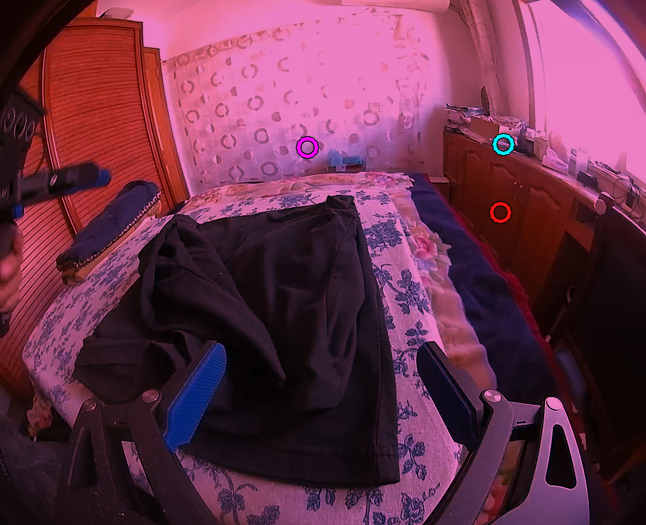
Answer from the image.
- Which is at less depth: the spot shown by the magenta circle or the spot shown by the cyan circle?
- the spot shown by the cyan circle
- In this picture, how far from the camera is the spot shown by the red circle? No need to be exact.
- approx. 114cm
